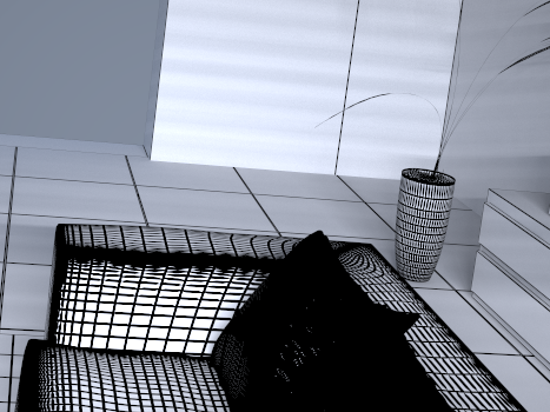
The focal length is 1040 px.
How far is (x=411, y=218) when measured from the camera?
431 centimetres

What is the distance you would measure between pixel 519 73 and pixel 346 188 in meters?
1.14

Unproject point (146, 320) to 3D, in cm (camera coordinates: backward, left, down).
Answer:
(-266, 32, 28)

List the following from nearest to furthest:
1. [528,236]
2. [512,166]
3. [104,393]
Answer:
[104,393], [528,236], [512,166]

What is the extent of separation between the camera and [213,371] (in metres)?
2.65

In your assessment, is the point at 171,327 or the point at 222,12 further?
the point at 222,12

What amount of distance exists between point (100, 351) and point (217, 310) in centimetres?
31

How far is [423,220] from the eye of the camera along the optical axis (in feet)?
14.1

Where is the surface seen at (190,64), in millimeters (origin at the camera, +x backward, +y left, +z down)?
(-5640, 462, -771)

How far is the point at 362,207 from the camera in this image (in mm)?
5420

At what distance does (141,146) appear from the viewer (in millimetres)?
6054

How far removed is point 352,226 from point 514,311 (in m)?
1.25

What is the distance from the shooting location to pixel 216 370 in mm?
2586

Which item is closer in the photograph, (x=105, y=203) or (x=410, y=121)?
(x=105, y=203)

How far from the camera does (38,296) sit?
12.1 feet

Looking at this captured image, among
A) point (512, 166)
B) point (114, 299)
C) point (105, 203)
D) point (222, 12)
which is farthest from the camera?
point (222, 12)

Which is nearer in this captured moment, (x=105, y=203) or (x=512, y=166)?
(x=105, y=203)

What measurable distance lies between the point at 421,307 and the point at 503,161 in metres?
2.95

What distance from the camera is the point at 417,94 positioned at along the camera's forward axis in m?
5.98

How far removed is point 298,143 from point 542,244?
234cm

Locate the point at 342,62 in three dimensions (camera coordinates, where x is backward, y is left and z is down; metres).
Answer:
(-5.83, -0.38, -0.80)

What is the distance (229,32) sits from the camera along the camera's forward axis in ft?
18.5

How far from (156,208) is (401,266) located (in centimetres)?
120
